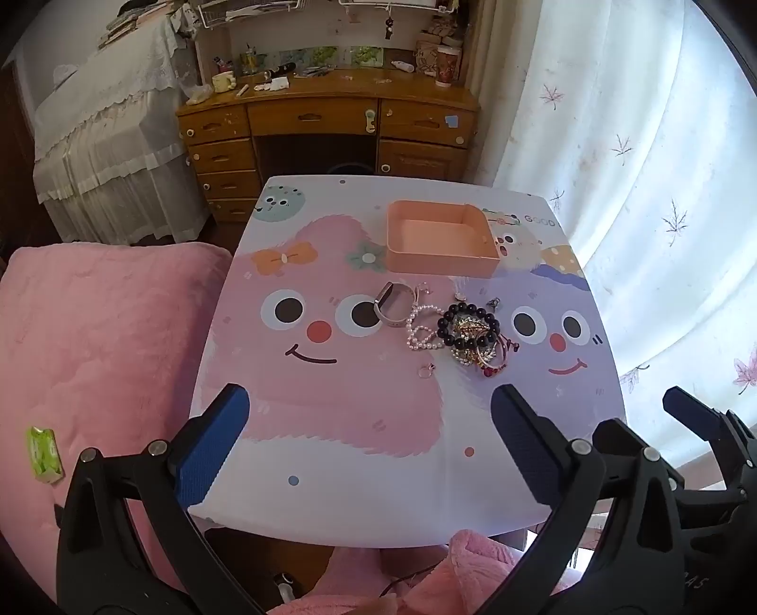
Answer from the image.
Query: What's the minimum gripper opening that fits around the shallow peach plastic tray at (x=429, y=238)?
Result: 18.5cm
